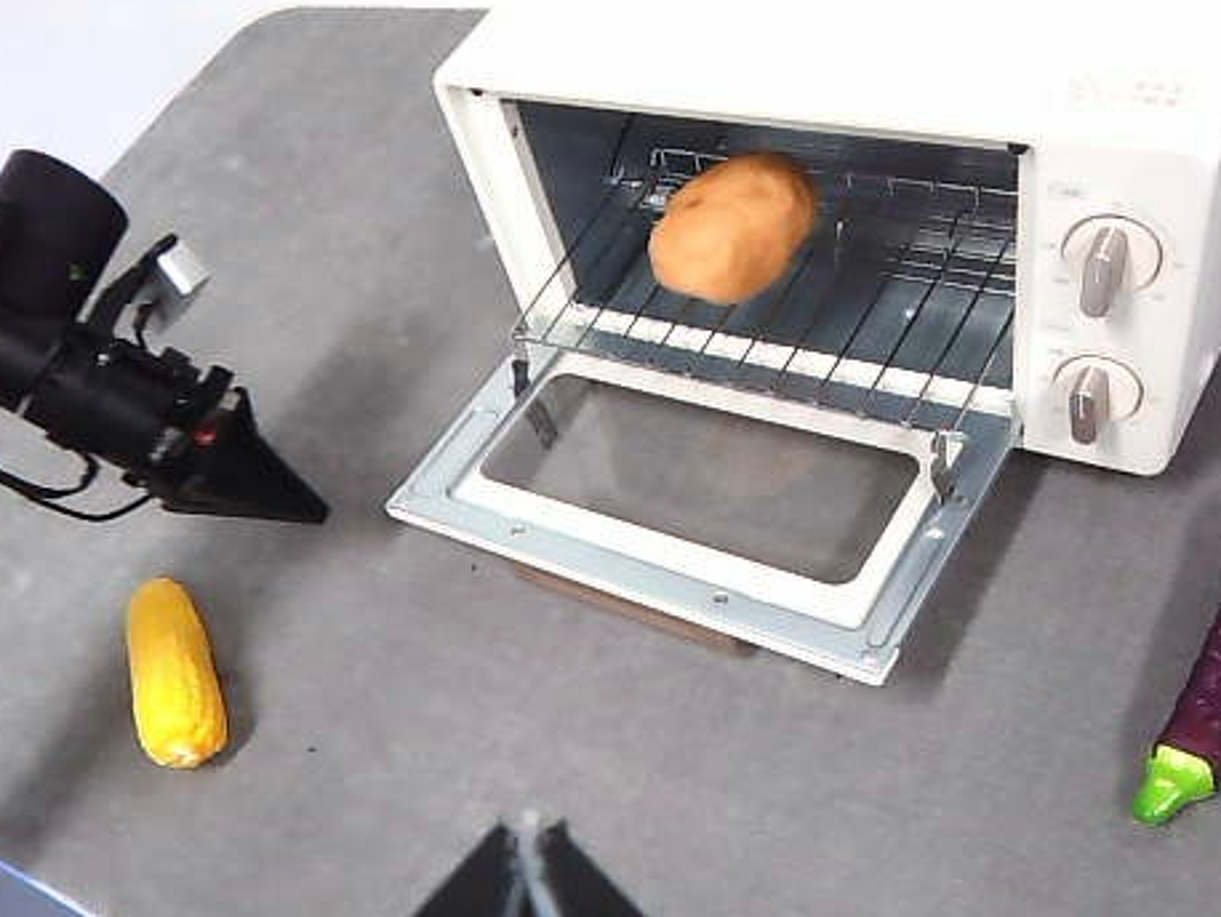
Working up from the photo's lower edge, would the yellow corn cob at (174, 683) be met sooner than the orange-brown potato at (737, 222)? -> Yes
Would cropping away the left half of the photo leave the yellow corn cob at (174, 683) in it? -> No
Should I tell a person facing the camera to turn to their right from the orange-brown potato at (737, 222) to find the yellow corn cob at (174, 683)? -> Yes
